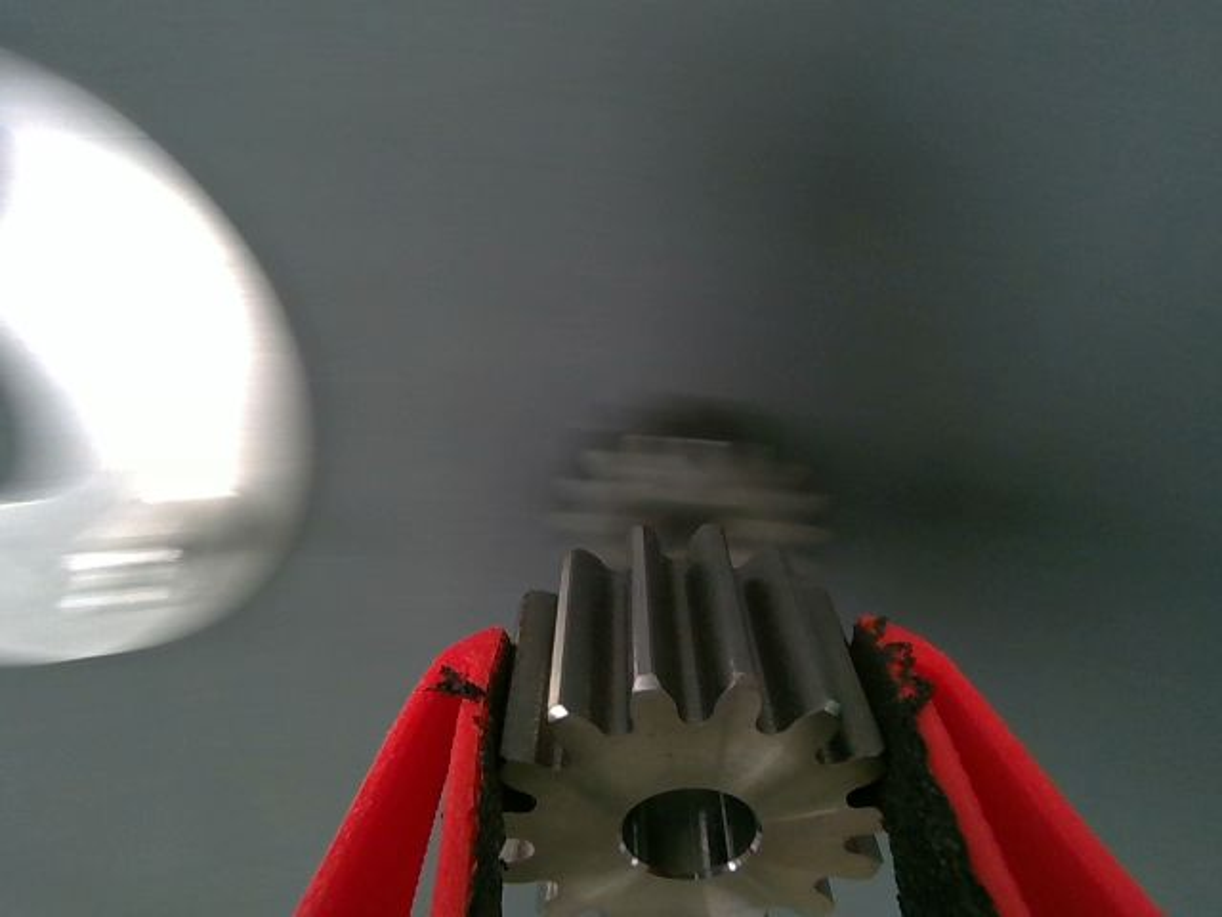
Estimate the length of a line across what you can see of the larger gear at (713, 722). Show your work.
True size ≈ 4.0 cm
Endpoints: (506, 722), (873, 722)
Size in the image = 873 - 506 = 367 px
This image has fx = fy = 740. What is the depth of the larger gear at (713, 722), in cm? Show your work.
Depth = focal length * true size / size in the image = 740 * 4.0 / 367 = 8.1 cm
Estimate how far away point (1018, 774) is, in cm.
6.7
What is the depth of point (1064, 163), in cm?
14.0
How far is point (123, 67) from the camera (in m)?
0.130
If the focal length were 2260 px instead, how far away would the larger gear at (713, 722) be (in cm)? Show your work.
Depth = focal length * true size / size in the image = 2260 * 4.0 / 367 = 24.6 cm
